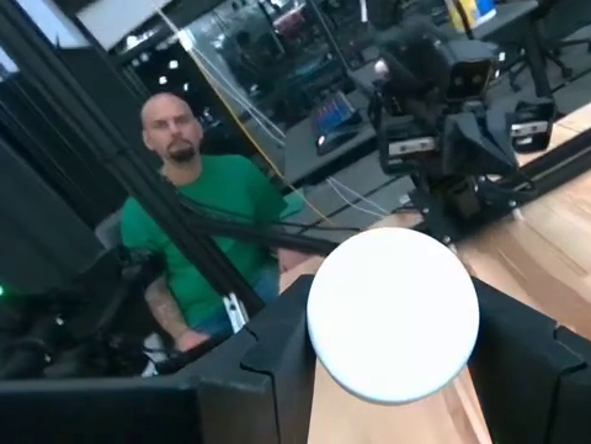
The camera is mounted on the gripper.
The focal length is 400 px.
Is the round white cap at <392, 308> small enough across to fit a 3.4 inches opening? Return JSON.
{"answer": true}
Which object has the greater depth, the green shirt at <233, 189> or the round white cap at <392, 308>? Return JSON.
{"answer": "green shirt"}
